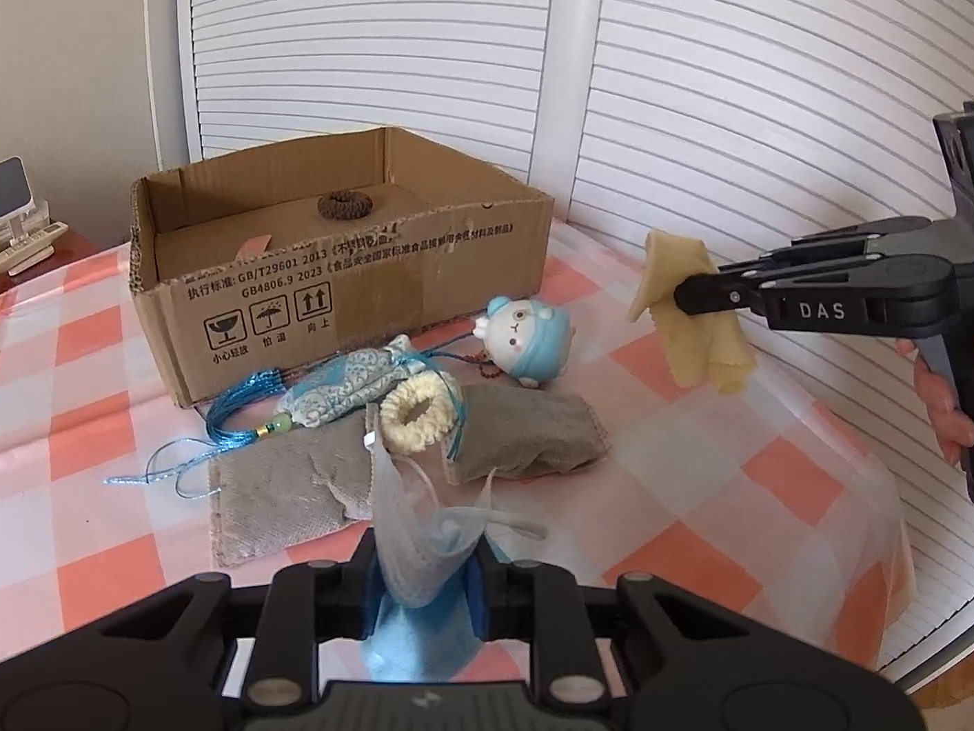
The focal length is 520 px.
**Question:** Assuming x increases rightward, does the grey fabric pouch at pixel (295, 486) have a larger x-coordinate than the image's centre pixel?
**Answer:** no

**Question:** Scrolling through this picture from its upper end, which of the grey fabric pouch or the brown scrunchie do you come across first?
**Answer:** the brown scrunchie

